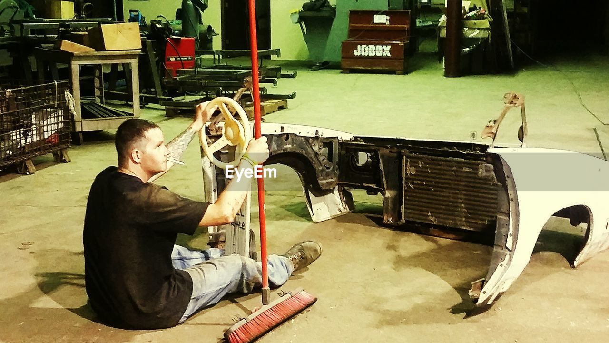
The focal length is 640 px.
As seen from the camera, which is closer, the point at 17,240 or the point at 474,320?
the point at 474,320

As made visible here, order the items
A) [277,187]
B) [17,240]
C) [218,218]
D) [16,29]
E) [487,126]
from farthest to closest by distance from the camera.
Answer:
[16,29] > [277,187] > [17,240] > [487,126] > [218,218]

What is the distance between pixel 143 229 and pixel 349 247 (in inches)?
66.0

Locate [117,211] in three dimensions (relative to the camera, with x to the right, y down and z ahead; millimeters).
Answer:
(-798, 170, 2713)

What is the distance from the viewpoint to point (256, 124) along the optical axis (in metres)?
2.92

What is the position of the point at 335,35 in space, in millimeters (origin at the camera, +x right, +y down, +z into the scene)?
(650, -2866, 13445)

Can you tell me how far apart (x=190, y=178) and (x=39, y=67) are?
3.95 meters

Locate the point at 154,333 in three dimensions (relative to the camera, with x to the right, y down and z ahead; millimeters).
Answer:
(-697, 752, 2947)

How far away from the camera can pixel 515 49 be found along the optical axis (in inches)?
535

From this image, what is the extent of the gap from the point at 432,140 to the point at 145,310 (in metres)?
2.14

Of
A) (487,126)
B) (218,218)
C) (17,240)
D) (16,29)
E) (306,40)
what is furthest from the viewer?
(306,40)

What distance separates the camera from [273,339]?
2.91 metres

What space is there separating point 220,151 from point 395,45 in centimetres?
885

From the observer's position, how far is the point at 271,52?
10359mm

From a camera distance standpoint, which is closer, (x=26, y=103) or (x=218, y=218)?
(x=218, y=218)

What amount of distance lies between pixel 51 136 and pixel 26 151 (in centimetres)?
36

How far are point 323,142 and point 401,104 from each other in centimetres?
470

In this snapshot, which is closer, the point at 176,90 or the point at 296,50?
the point at 176,90

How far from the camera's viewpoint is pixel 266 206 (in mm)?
4895

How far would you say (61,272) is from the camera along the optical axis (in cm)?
371

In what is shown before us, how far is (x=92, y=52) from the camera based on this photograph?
6855 mm

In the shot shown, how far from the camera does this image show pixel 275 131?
4047mm

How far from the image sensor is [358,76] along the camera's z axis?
1200 cm
